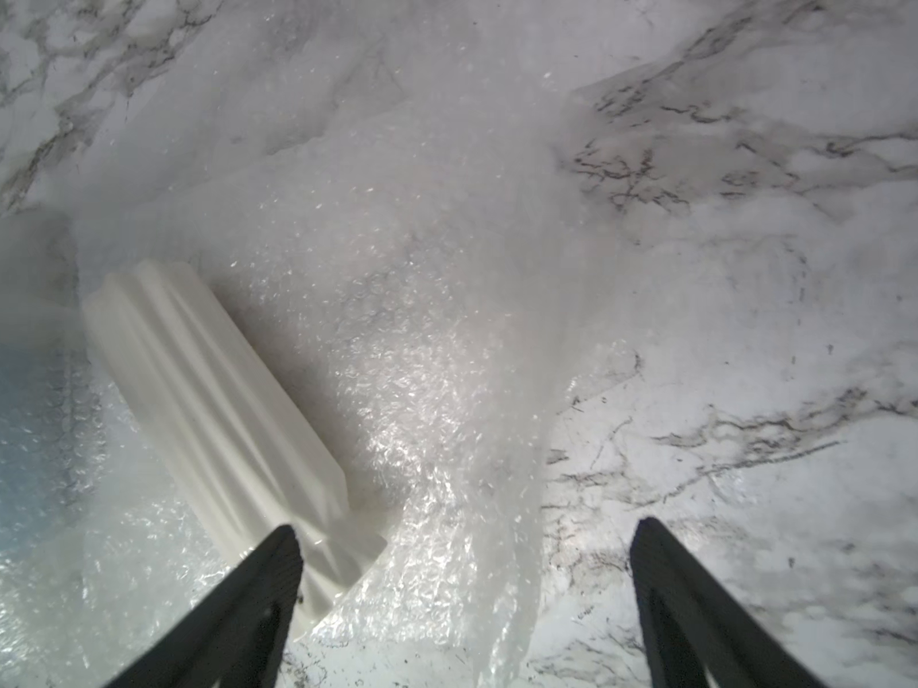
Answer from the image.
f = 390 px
For the fingertips to be even with the vase at column 215, row 405, the arm must advance 9.3 centimetres.
Lining my fingers up with the vase at column 215, row 405 takes a sideways move of 11.9 centimetres left.
